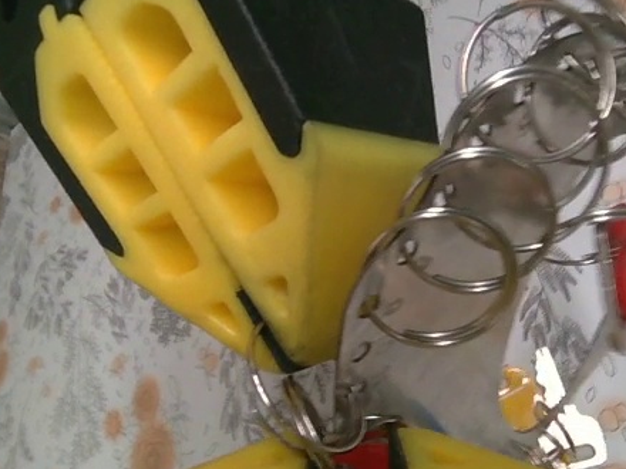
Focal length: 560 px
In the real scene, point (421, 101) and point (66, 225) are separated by 21.3 in, point to point.
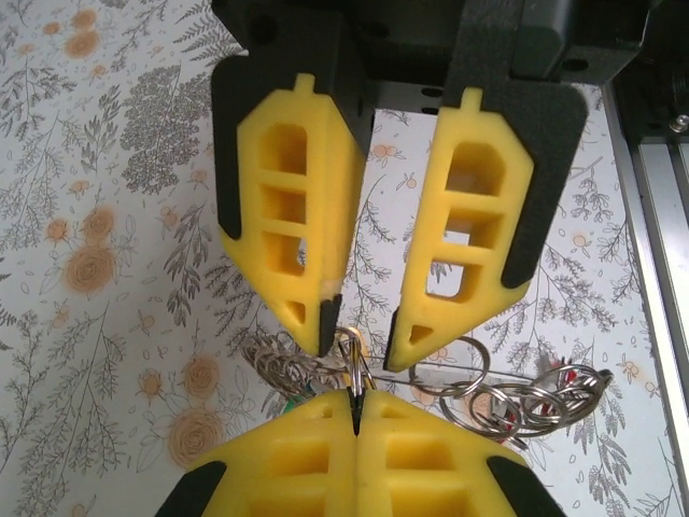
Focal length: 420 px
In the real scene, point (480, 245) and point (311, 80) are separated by 2.0 in, point to point.
